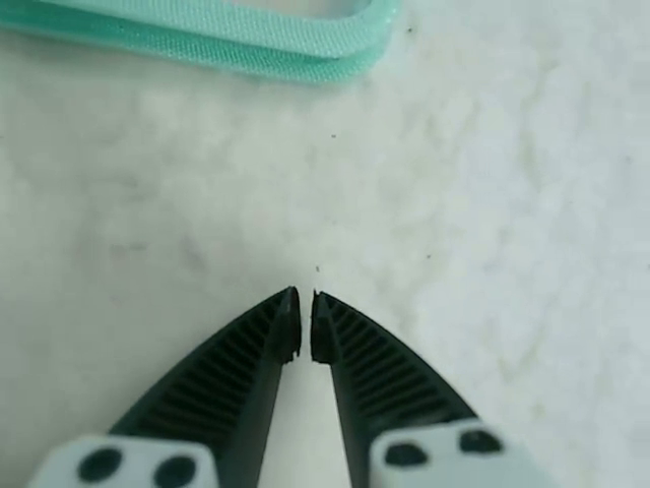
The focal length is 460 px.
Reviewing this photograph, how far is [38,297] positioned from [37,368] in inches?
0.88

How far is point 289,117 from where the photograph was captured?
6.68 inches

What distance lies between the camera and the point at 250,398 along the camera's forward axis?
9.3 centimetres

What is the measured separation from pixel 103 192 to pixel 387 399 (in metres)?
0.120

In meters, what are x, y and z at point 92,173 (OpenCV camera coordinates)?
(-0.082, -0.024, 0.156)

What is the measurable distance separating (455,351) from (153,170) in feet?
0.420

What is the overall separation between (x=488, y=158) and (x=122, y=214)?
0.458ft

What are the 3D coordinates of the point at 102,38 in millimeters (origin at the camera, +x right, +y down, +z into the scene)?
(-80, -71, 158)

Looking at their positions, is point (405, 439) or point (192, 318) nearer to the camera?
point (405, 439)

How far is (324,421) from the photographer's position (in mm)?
157

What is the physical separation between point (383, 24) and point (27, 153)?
132mm

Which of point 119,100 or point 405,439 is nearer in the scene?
point 405,439

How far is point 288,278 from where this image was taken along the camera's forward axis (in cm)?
16.2

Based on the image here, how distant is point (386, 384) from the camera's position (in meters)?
0.095

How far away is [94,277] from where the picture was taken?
0.498 feet

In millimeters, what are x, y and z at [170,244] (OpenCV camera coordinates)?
(-56, 0, 157)

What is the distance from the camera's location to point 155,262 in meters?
0.155

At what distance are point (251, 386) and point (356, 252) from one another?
8.2cm

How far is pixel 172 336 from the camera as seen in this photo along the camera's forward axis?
15.3 centimetres

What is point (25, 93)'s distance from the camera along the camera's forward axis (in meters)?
0.156

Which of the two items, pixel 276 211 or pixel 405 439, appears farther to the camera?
pixel 276 211
